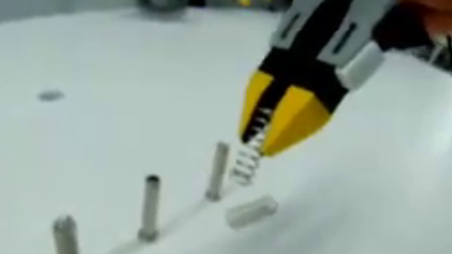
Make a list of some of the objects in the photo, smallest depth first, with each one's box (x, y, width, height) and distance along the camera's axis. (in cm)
- metal cylinder: [138, 175, 23, 66]; 30.1 cm
- metal cylinder: [225, 195, 54, 34]; 33.8 cm
- metal cylinder: [205, 141, 24, 61]; 35.9 cm

